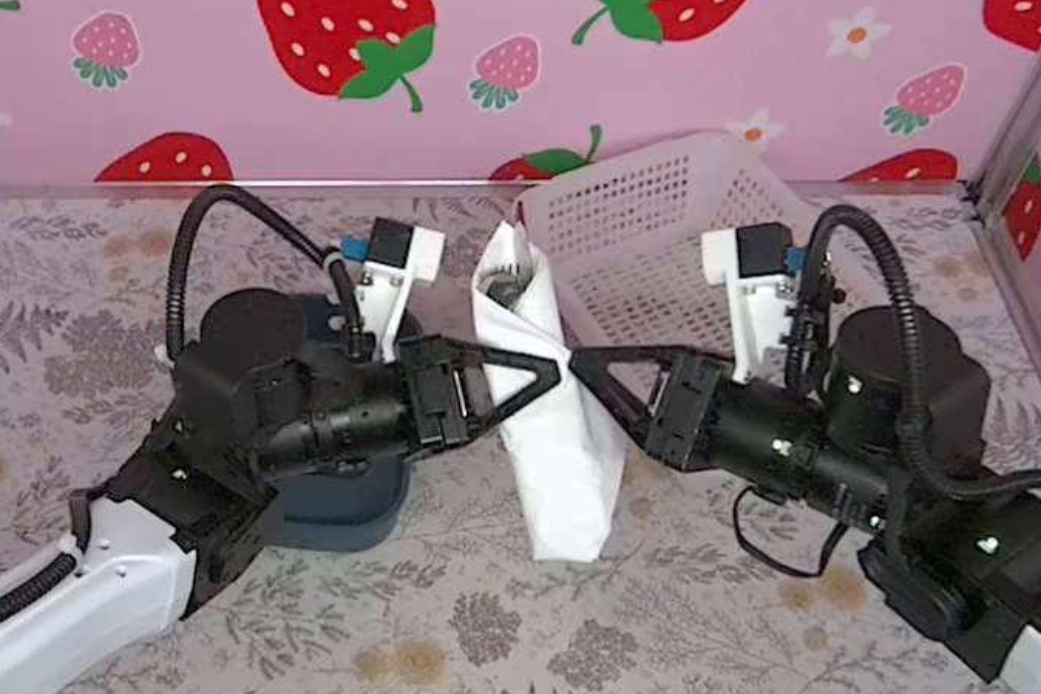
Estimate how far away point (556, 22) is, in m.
1.126
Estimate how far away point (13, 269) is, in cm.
117.4
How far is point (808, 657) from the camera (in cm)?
90.8
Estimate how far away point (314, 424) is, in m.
0.661
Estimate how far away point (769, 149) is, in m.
1.248
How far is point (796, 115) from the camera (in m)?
1.218
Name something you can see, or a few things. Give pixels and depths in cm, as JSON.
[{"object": "teal plastic tray", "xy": [351, 512], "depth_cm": 91.4}]
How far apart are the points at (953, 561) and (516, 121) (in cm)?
75.9
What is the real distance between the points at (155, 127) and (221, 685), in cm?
60.0
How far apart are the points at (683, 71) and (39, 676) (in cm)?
89.4
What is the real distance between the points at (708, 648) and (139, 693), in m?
0.457
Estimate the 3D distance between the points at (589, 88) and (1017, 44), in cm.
42.8
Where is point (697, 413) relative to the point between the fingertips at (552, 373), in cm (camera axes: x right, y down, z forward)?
6.7, 1.6, -8.8
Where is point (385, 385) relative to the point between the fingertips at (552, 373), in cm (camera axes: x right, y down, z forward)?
-10.4, 0.4, -4.2
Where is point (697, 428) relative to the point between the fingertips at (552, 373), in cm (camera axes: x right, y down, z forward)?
6.7, 2.5, -8.7
